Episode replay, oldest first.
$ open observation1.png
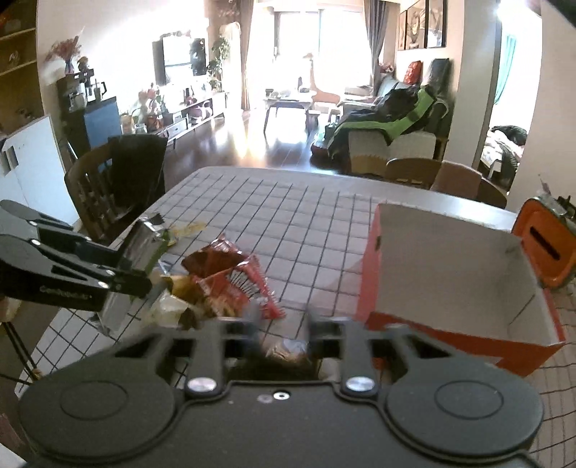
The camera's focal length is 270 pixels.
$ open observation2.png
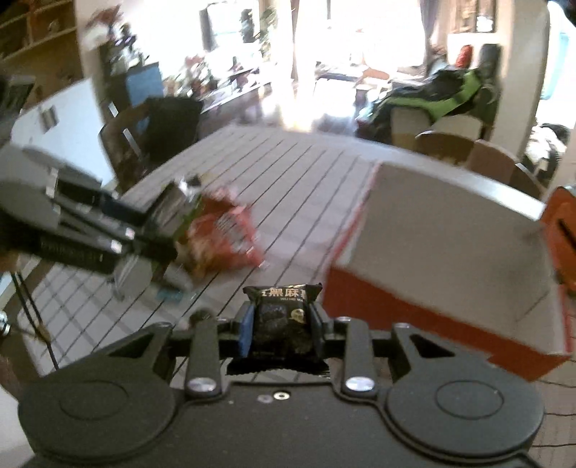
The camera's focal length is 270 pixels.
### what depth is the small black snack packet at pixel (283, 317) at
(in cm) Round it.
13

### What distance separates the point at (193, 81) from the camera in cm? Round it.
259

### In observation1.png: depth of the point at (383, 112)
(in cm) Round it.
173

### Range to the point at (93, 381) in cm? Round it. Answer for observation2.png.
5

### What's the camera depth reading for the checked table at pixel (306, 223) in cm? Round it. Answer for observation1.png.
51

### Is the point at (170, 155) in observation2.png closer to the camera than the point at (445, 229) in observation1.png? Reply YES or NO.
NO

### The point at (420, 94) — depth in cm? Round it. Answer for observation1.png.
159

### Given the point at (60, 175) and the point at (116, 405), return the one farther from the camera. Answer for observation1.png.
point at (60, 175)

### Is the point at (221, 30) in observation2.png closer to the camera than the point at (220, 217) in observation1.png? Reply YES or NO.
NO

